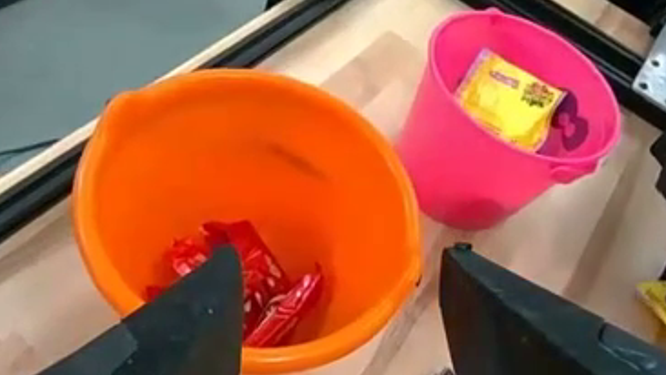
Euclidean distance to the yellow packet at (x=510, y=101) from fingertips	15.7 inches
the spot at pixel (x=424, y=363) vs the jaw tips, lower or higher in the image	lower
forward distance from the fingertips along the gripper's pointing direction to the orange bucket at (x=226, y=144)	9.5 inches
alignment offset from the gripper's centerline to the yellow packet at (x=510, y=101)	right: 6.4 inches and down: 2.1 inches
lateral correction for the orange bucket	left: 2.0 inches
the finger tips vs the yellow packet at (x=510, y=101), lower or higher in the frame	lower
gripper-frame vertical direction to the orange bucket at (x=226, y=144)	down
